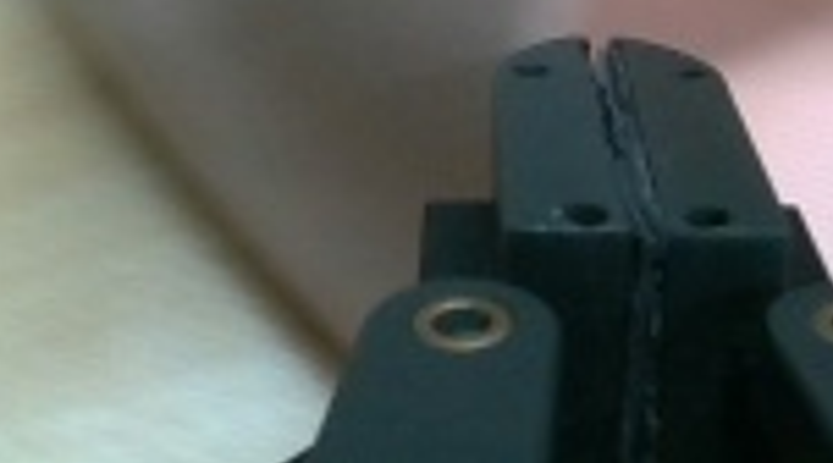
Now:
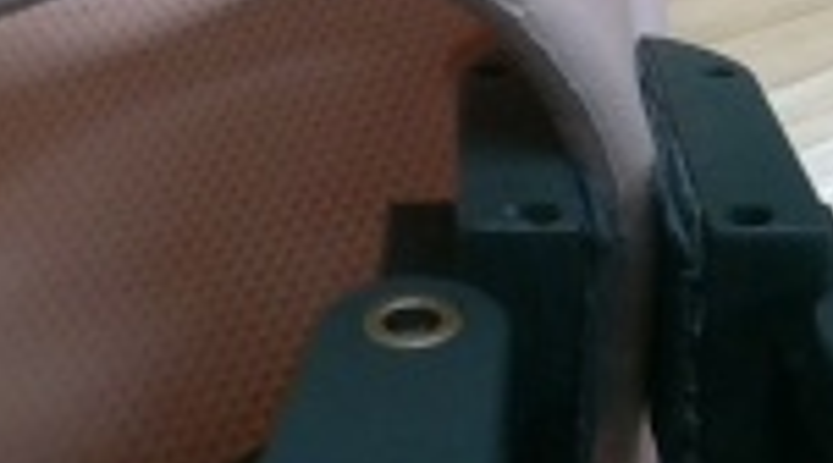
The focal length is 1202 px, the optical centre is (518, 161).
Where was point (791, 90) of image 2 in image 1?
out of view
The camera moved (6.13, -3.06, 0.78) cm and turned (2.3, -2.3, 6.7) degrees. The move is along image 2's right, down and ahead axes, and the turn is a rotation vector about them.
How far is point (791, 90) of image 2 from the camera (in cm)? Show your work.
Same point in image 1: out of view, so can't triangulate
Depth by eye ≈ 22.8 cm
